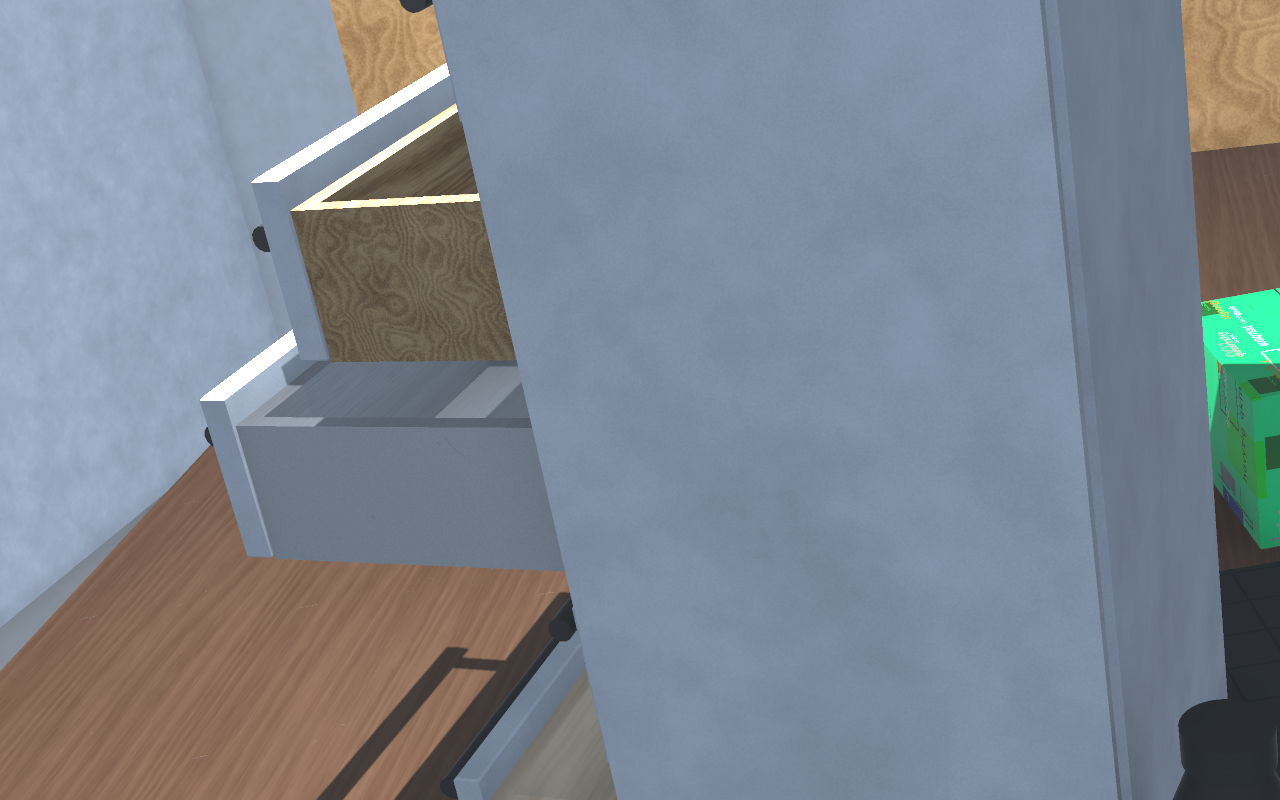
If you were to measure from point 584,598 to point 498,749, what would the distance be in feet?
0.449

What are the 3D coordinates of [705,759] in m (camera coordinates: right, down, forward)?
(0.024, 0.133, 0.677)

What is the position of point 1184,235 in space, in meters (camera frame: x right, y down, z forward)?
(0.217, -0.066, 0.728)

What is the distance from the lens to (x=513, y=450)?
67.4 cm

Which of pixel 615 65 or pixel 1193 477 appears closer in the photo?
pixel 615 65

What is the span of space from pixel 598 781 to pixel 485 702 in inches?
5.94

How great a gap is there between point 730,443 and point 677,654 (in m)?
0.093

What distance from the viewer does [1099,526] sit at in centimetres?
57.9

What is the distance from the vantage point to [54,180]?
3443 millimetres

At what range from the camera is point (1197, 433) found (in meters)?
0.760

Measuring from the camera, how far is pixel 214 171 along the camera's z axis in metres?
3.885

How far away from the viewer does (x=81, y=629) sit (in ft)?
3.739

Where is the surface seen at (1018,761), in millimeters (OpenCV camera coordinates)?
(129, 123, 623)

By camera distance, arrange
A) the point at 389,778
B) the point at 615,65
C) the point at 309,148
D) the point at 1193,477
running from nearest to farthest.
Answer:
the point at 615,65, the point at 309,148, the point at 1193,477, the point at 389,778

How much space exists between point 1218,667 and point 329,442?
1.344 ft

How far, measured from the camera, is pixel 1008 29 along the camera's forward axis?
51.4 centimetres

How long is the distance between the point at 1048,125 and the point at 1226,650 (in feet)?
1.480

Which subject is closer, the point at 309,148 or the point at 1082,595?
the point at 1082,595

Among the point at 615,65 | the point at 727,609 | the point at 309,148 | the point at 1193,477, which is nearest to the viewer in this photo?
the point at 615,65

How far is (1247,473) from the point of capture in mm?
969

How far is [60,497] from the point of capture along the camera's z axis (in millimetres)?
3454

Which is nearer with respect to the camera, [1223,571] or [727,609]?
[727,609]

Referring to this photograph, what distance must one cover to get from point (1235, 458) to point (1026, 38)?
536mm
